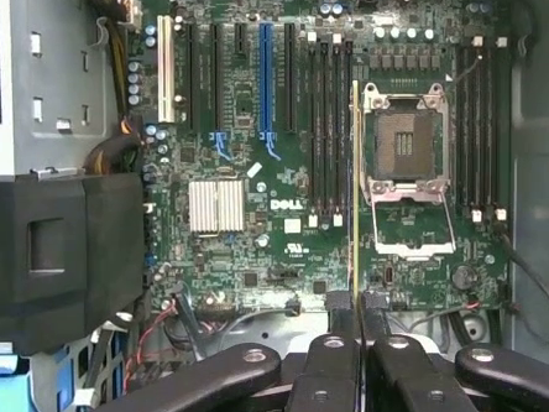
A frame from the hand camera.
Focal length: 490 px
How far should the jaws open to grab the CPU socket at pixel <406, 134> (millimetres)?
74 mm.

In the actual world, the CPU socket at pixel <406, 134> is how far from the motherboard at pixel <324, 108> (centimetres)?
7.2 cm.

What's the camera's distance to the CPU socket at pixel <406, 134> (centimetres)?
41.2 cm.

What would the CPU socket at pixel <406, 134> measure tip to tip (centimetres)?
13.7 cm.

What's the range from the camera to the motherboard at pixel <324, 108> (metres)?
0.409 m.

